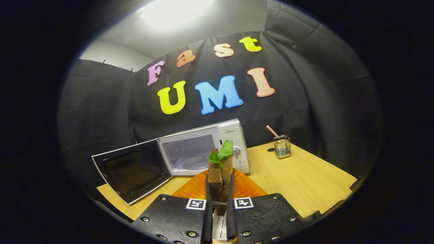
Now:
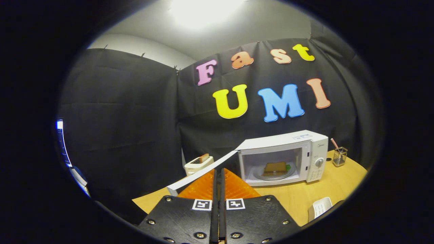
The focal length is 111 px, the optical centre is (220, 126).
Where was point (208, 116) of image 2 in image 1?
[155, 113]
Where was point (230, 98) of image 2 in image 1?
[171, 95]
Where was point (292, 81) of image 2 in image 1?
[230, 73]
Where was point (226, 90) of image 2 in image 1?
[168, 88]
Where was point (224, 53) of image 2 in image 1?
[172, 53]
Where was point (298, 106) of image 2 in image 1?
[236, 96]
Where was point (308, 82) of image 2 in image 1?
[248, 72]
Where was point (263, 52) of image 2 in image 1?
[207, 48]
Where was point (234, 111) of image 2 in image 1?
[174, 107]
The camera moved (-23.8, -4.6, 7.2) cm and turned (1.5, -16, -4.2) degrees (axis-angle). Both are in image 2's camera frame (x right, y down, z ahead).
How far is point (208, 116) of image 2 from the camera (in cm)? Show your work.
Match in image 1: (155, 113)
Lens distortion: too large to triangulate
Depth by eye: about 102.0 cm
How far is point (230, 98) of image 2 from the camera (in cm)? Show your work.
Match in image 1: (171, 95)
Lens distortion: too large to triangulate
Depth by eye: about 93.3 cm
